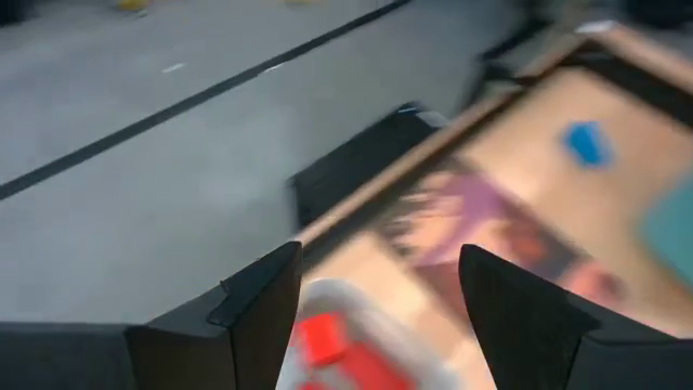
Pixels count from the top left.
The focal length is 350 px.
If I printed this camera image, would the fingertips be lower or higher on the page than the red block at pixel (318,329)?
higher

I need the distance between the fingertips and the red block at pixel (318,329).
183mm

